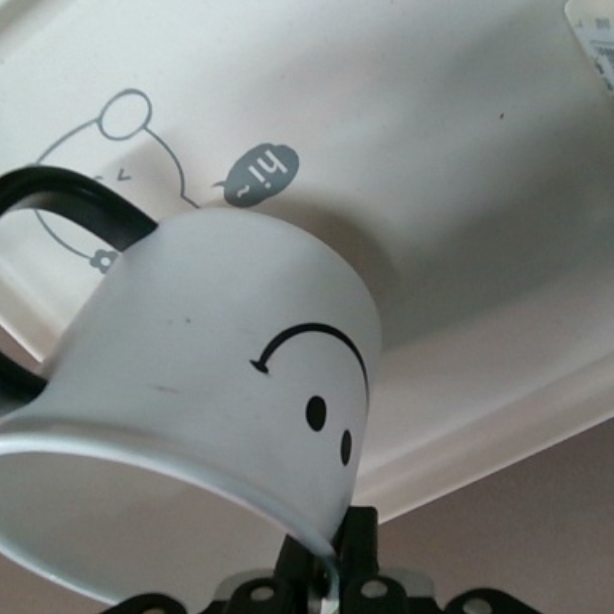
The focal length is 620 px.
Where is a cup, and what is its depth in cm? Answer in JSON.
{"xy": [186, 430], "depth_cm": 11.7}
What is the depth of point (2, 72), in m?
0.19
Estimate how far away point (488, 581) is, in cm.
28.6
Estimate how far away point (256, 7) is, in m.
0.18
